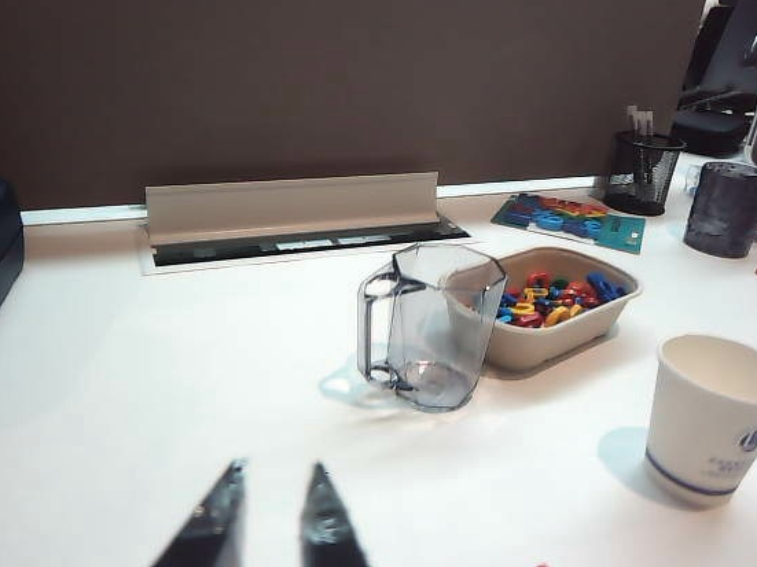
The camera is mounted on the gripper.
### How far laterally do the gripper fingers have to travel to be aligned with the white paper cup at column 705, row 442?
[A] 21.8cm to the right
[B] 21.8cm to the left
A

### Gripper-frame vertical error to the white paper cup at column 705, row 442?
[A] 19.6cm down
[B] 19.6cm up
A

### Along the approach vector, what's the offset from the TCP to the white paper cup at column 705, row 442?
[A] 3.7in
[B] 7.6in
B

